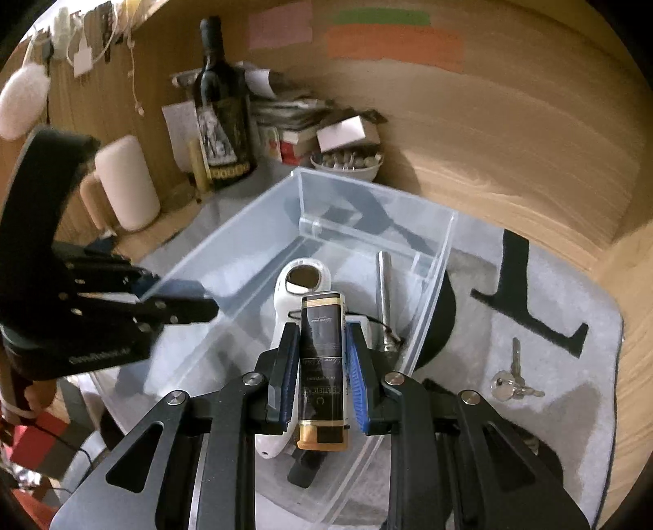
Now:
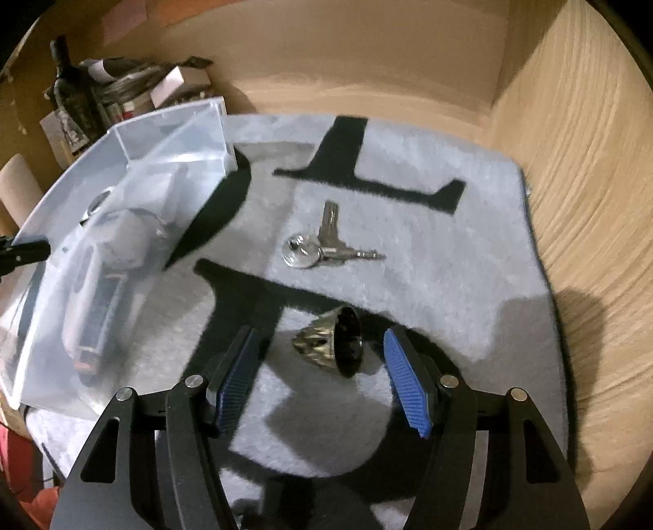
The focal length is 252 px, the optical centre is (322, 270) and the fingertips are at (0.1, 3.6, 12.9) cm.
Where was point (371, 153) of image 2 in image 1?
[535, 288]
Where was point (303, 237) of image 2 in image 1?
[505, 376]
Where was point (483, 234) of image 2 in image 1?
[591, 374]
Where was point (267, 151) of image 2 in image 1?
[459, 261]
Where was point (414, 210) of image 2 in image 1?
[560, 353]
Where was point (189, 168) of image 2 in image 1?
[391, 259]
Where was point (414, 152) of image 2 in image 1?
[562, 292]
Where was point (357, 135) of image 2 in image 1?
[524, 263]
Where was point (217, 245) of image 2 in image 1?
[438, 366]
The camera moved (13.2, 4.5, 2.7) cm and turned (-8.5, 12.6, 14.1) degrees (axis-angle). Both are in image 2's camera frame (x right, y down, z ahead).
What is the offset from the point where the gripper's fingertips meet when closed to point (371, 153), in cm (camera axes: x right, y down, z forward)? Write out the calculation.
Same point in image 1: (535, 288)
Lens distortion: too large to triangulate
Depth ≈ 21.7 cm
Right of the camera ≈ 4.6 cm
Down from the camera ≈ -11.1 cm
Offset = (right, down, depth) - fingertips = (4.6, -11.1, 21.7) - (0.1, 3.6, 12.9) = (4.5, -14.7, 8.8) cm
Between the fingers? no
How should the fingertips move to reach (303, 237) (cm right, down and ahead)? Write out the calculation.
Same point in image 1: (505, 376)
Lens distortion: too large to triangulate
Depth ≈ 15.8 cm
Right of the camera = (x - centre x) × depth / focal length = (303 - 322) × 15.8 / 252 = -1.2 cm
Down from the camera = (y - centre y) × depth / focal length = (237 - 270) × 15.8 / 252 = -2.1 cm
Offset = (right, down, depth) - fingertips = (-1.2, -2.1, 15.8) - (0.1, 3.6, 12.9) = (-1.3, -5.7, 2.9) cm
Between the fingers? no
